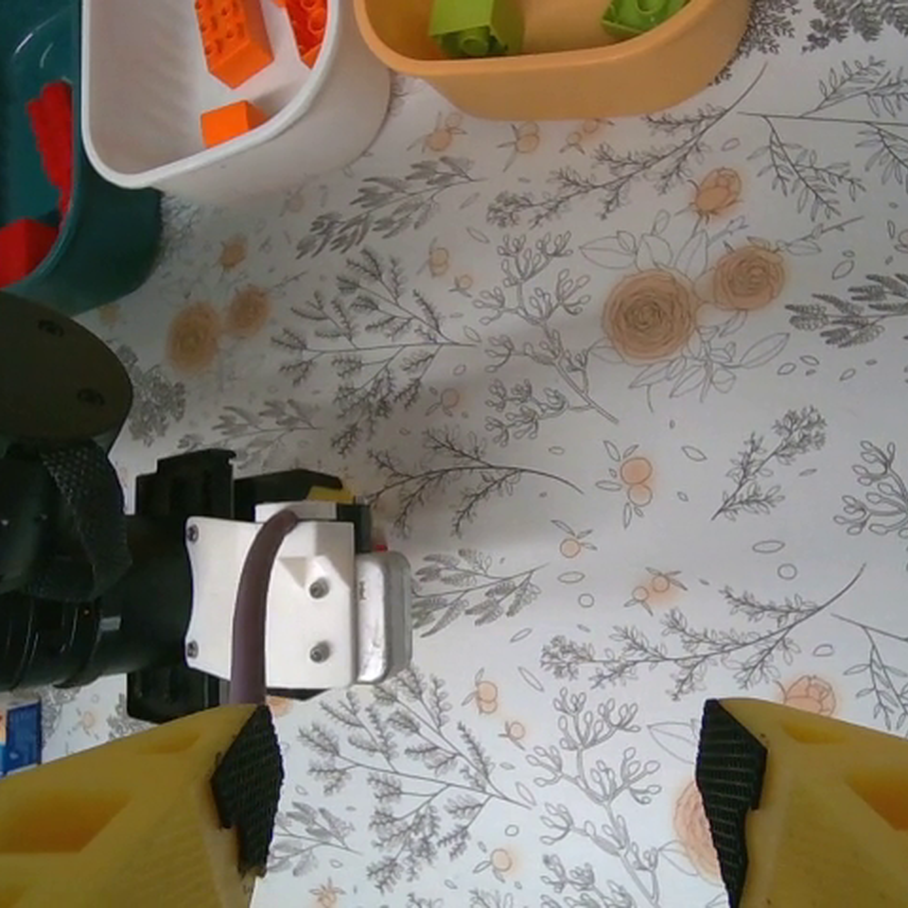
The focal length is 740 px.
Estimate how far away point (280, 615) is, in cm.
23.2
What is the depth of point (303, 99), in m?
0.32
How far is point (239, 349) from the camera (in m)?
0.41
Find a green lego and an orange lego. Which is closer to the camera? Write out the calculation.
Green lego: at (468, 27), depth ≈ 32.0 cm
Orange lego: at (237, 48), depth ≈ 39.8 cm
Compare the depths: 32.0 < 39.8
Closer: green lego
